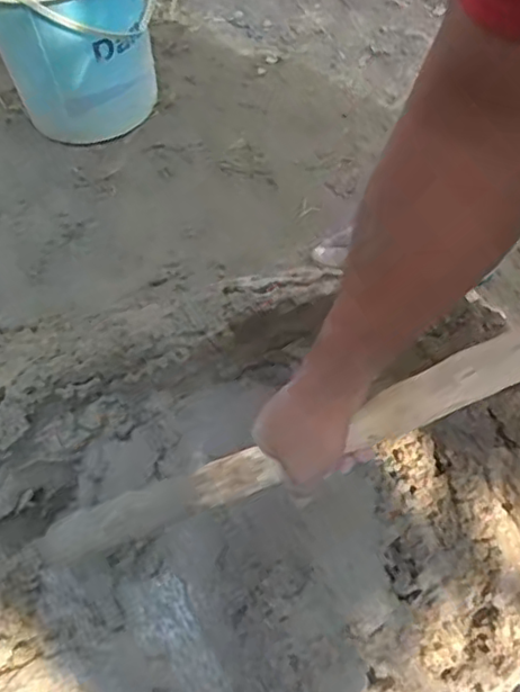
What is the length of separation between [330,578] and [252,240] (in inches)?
24.67

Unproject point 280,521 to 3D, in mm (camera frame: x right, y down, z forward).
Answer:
(23, 187, 782)

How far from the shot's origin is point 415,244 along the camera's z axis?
39.6 cm

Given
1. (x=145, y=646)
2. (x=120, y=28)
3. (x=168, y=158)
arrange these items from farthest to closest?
(x=168, y=158) → (x=120, y=28) → (x=145, y=646)

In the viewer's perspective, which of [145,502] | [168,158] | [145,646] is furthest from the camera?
[168,158]

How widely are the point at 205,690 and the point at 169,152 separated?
916 millimetres

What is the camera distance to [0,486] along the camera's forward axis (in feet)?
2.63

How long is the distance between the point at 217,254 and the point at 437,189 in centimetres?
83.2

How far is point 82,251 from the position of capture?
1.21 meters

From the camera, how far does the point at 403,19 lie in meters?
1.49

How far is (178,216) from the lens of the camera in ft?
4.02

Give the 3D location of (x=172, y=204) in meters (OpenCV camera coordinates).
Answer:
(-0.161, -0.263, 1.244)

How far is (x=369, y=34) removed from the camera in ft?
4.84

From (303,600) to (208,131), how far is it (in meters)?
0.92

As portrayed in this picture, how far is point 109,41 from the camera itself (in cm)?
114.9

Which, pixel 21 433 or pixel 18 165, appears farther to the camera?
pixel 18 165

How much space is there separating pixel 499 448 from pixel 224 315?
1.140 feet

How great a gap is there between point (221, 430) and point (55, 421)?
0.19 meters

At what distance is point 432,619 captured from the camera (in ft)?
2.36

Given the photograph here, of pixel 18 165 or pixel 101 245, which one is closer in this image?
pixel 101 245

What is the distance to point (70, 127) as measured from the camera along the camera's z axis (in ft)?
4.15

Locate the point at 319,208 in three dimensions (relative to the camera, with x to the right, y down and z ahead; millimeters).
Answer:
(106, -249, 1215)

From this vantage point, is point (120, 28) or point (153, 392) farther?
point (120, 28)
